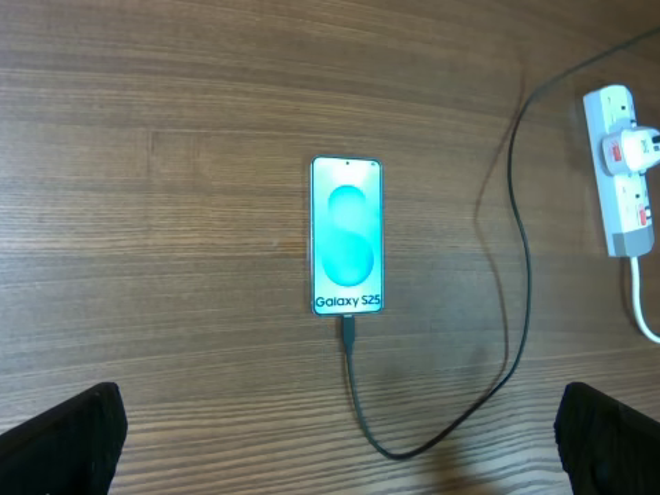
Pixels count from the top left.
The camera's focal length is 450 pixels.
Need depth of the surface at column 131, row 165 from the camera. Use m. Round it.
0.37 m.
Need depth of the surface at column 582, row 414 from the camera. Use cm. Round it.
9 cm.
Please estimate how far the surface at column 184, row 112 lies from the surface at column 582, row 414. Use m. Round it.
0.37 m.
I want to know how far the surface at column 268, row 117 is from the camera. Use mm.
406 mm.
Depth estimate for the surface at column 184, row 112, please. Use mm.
383 mm.
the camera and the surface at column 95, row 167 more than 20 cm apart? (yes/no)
Yes.
